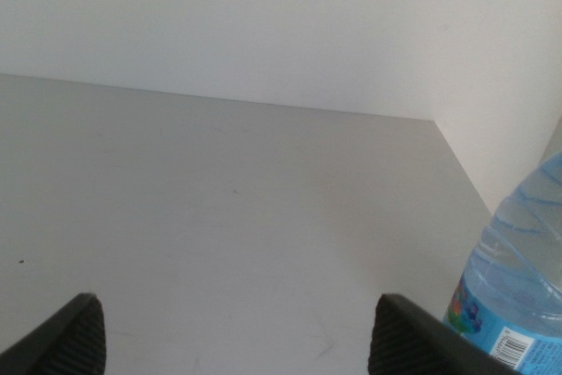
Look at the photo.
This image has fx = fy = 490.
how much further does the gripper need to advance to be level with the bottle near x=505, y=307 11.1 cm.
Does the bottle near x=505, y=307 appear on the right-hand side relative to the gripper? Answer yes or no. Yes.
